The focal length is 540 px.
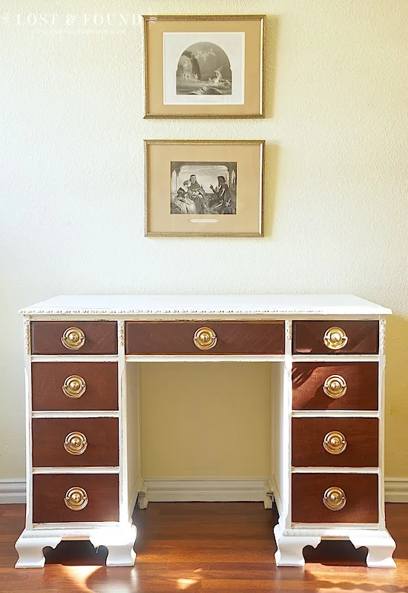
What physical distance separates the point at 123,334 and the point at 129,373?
0.29 meters

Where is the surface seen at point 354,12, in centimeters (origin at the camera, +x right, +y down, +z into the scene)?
(70, -132, 252)

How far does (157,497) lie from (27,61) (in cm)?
218

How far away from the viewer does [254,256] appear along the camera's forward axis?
263 centimetres

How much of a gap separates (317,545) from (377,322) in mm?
901

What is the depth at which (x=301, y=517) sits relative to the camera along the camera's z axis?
211 centimetres

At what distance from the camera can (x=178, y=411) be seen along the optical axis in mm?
2680

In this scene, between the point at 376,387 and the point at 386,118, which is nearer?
the point at 376,387

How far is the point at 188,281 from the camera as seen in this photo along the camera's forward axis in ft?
8.64

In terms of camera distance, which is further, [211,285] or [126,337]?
[211,285]

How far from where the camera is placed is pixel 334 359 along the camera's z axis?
209 cm

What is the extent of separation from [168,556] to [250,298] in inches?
44.0

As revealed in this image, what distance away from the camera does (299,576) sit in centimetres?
204

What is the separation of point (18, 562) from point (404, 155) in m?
2.43

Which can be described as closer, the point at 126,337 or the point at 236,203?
the point at 126,337

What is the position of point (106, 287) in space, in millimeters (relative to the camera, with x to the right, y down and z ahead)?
(-473, -41, 2637)

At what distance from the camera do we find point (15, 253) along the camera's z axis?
103 inches

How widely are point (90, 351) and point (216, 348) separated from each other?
49cm

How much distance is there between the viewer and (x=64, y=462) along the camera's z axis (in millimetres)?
2105

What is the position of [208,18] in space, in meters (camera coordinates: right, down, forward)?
(0.02, -1.29, 2.52)

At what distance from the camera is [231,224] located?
2602 mm
